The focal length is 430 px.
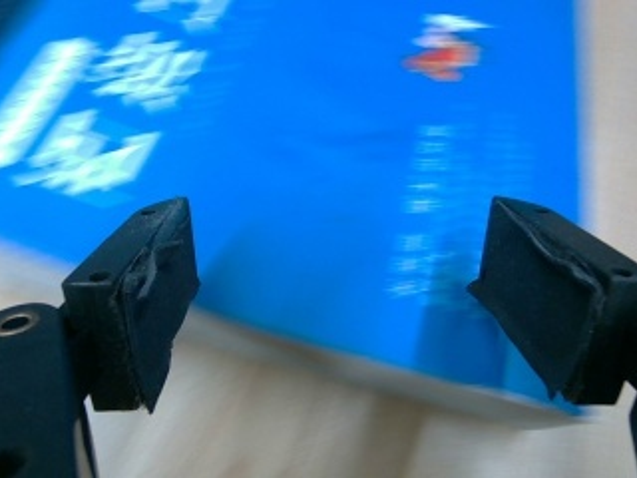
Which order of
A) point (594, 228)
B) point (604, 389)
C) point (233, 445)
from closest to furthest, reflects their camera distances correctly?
1. point (604, 389)
2. point (233, 445)
3. point (594, 228)

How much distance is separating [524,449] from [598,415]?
0.026m

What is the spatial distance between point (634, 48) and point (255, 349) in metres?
0.220

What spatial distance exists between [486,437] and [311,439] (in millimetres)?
50

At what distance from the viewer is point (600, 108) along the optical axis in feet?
0.609

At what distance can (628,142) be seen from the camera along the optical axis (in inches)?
7.00

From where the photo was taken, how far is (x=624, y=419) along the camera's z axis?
12.8 cm

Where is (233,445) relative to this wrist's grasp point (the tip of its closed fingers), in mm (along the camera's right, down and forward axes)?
(-32, 56, 9)

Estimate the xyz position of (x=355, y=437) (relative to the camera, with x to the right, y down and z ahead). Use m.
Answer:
(0.010, 0.056, 0.123)

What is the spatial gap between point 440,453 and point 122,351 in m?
0.095

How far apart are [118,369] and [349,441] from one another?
76 millimetres

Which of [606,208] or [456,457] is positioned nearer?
[456,457]

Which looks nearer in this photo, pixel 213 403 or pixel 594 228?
pixel 213 403

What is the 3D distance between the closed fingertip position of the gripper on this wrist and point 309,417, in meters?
0.052

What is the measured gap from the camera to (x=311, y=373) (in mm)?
130

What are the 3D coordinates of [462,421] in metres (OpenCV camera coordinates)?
(0.042, 0.053, 0.126)

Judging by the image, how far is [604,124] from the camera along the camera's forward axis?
0.595 feet

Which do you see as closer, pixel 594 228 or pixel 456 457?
pixel 456 457

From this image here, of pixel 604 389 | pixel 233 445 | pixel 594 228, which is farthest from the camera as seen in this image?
pixel 594 228

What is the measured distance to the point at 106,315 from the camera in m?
0.066

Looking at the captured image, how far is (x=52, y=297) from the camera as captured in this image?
5.38 inches

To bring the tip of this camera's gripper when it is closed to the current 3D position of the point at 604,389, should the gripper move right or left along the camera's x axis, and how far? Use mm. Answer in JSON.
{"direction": "right", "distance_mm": 42}

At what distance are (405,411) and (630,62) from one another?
0.625 feet

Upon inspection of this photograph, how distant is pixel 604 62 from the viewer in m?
0.198

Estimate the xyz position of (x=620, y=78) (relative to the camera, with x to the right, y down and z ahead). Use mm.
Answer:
(135, -72, 194)

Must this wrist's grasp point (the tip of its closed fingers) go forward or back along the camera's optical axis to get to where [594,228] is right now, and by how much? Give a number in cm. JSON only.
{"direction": "forward", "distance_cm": 4.7}

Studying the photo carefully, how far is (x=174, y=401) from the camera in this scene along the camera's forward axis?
12.5 centimetres
